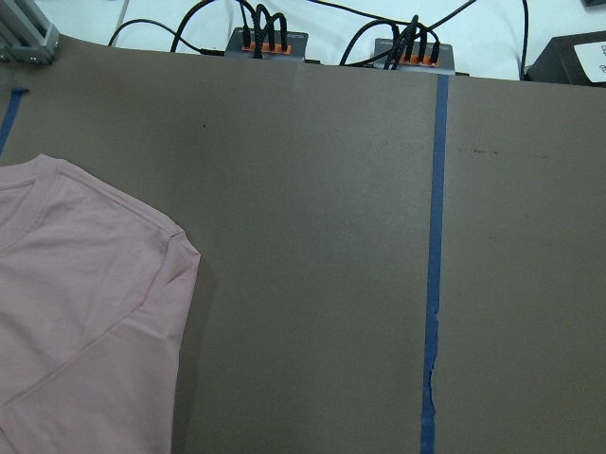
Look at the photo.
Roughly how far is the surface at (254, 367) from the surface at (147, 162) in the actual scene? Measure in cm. Somewhere around 20.5 cm.
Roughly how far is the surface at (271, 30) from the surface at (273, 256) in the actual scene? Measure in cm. Somewhere around 27.9 cm.
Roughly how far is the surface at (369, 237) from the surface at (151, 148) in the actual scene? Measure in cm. Somewhere around 21.3 cm.
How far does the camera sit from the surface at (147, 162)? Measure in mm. The depth is 396 mm.
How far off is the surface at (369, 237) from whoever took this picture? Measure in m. Somewhere near 0.370 m.
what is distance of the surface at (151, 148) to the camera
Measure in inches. It's 15.8 in away.
